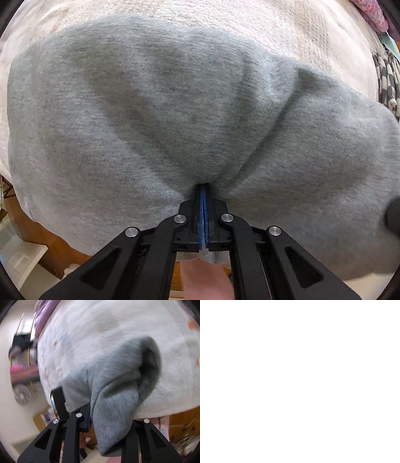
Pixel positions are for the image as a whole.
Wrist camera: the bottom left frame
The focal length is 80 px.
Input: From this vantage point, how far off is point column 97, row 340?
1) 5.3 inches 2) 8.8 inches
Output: 2)
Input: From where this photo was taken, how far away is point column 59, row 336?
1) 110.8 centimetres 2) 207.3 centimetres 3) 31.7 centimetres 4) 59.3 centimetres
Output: 3)
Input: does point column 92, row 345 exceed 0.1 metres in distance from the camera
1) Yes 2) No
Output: 1)
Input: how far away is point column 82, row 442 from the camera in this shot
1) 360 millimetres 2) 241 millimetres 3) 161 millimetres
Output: 3)
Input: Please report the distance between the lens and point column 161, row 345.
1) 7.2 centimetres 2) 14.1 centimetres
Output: 2)
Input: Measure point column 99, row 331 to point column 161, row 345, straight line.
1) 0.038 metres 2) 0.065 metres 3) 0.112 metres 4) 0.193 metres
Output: 4)
